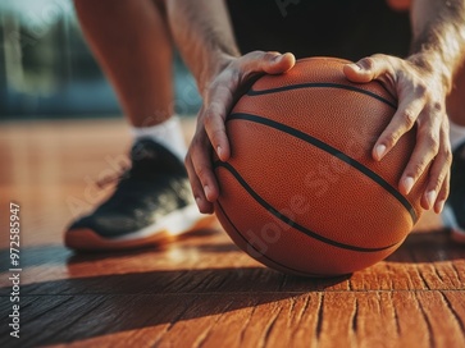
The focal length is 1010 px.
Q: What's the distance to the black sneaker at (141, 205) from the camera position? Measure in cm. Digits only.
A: 144.2
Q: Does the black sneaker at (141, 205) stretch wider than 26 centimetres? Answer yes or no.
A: no
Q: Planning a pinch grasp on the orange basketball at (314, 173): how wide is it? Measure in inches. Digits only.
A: 9.4
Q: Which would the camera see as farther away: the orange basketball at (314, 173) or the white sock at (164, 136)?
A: white sock
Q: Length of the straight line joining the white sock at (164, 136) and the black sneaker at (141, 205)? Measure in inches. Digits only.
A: 5.5
